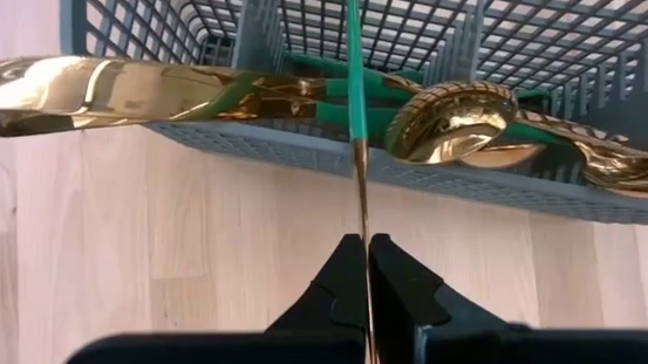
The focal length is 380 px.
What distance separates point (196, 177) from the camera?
0.282 meters

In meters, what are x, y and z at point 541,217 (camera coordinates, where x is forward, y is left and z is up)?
(0.287, -0.167, -0.027)

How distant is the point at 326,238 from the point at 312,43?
0.136m

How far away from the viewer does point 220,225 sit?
279mm

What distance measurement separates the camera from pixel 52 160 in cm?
28.1

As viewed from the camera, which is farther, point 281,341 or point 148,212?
point 148,212

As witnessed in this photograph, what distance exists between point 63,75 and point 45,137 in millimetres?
177

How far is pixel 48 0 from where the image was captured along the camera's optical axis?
29.3cm

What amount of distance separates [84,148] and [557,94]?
34.7 cm

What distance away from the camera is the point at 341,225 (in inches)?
11.11

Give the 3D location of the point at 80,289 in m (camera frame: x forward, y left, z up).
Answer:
(0.272, 0.176, -0.078)

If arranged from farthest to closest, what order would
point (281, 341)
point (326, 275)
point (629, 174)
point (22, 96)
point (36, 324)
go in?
point (36, 324)
point (629, 174)
point (22, 96)
point (326, 275)
point (281, 341)

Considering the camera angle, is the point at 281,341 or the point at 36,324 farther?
the point at 36,324

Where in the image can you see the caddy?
[564,29]

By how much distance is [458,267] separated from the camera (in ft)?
0.924

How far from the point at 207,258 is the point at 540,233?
0.251 metres

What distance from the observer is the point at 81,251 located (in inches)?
10.83

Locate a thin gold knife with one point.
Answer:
(354, 122)

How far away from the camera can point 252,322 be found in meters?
0.273
